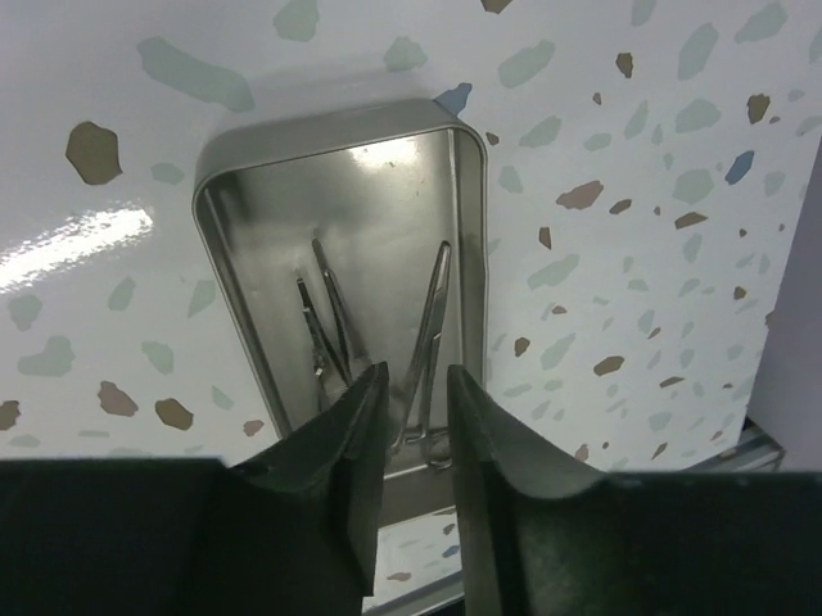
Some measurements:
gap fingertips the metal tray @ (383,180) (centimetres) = 7.3
